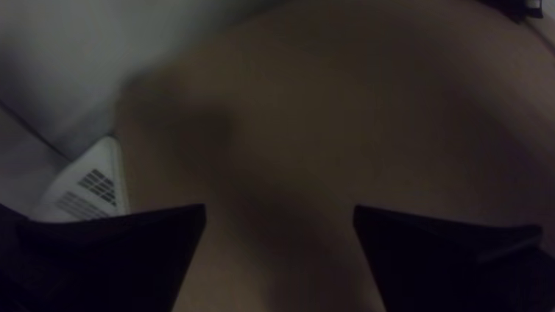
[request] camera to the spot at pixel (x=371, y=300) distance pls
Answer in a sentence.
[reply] The camera sees the spot at pixel (x=371, y=300) at a depth of 22.9 cm.
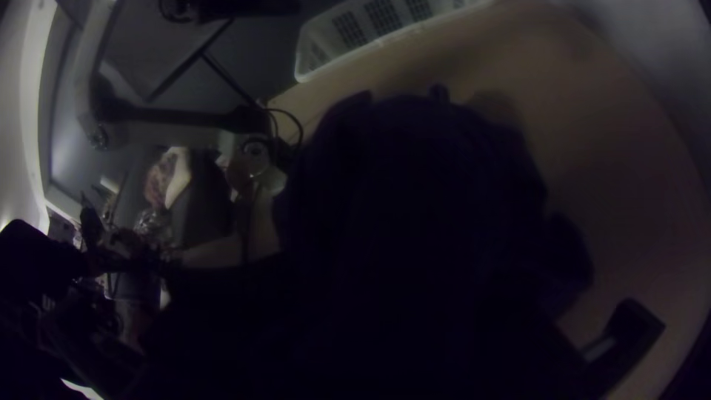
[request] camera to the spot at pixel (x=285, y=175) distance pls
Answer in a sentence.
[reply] The camera sees the spot at pixel (x=285, y=175) at a depth of 40.8 cm.
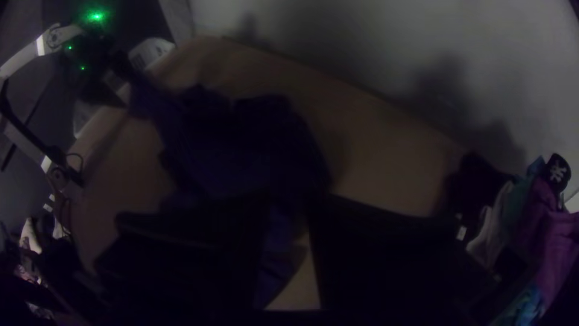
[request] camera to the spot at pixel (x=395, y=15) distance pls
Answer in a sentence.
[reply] The camera sees the spot at pixel (x=395, y=15) at a depth of 36.0 cm.
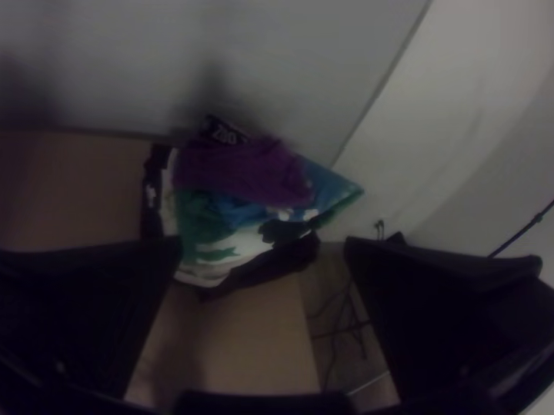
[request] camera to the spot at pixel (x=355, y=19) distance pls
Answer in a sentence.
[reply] The camera sees the spot at pixel (x=355, y=19) at a depth of 52.6 cm.
